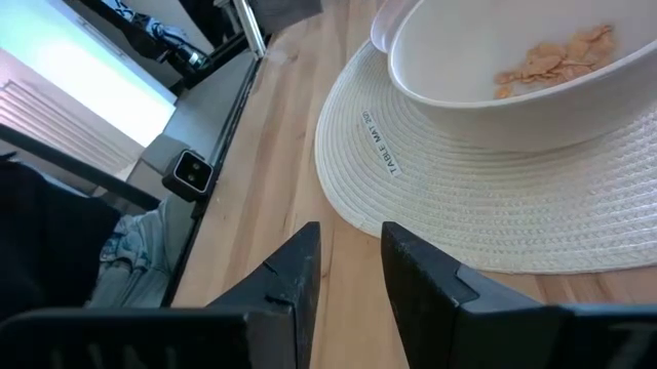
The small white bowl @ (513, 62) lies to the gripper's right.
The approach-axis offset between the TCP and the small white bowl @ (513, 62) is 153 millimetres.
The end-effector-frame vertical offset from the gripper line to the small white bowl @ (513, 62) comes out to 55 millimetres up.
